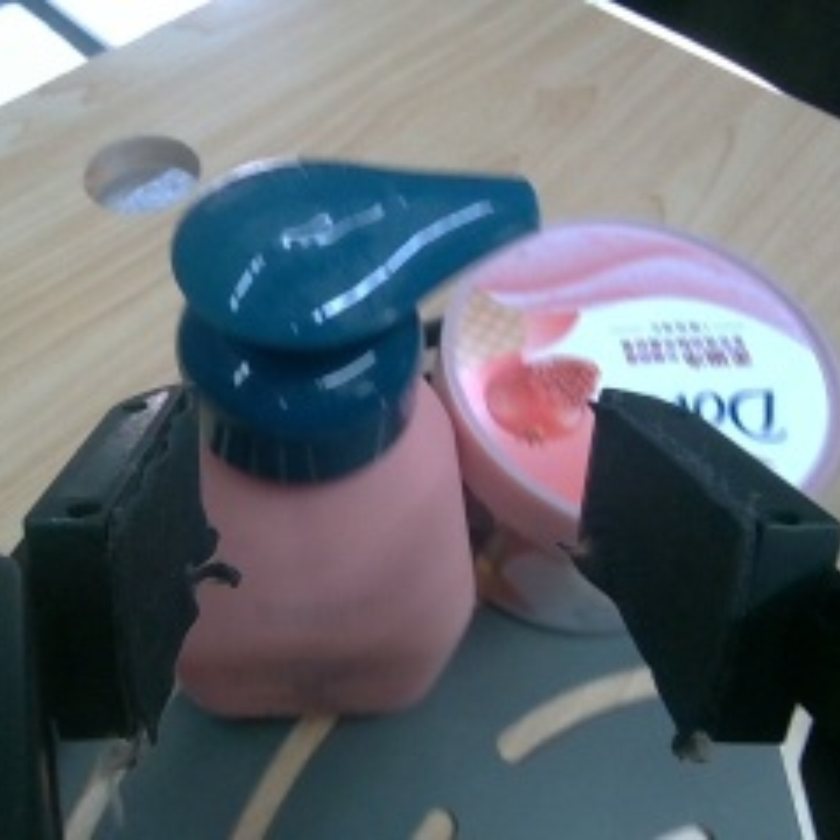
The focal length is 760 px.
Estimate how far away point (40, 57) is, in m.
1.39
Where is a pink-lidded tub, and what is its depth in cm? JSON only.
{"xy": [607, 306], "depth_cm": 19.2}
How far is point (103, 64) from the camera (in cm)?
36.8
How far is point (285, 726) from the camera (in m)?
0.20
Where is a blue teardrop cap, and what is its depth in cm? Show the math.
Location: (316, 243)
Edges: (173, 255), (484, 255)
Span in the image = 484 - 173 = 311 px
Real span ~ 4.2 cm
Distance from the camera = focal length * real span / span in the image = 760 * 4.2 / 311 = 10.3 cm
